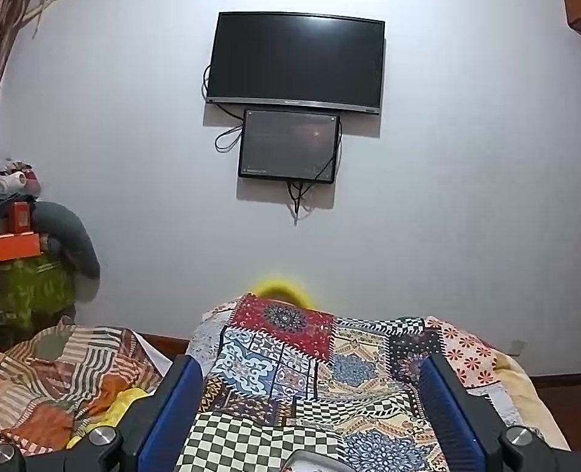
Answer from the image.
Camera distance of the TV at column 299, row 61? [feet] 4.7 ft.
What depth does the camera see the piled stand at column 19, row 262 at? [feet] About 4.0 ft.
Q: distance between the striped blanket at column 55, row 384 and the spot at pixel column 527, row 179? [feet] Somewhere around 6.6 ft.
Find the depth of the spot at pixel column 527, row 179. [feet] Close to 4.9 ft.
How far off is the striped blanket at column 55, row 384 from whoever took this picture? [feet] That's 2.7 ft.
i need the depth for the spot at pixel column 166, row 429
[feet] 0.3 ft, roughly.
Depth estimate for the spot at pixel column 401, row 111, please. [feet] It's roughly 4.9 ft from the lens.
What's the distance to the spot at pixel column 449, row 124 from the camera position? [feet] The spot at pixel column 449, row 124 sits about 4.9 ft away.
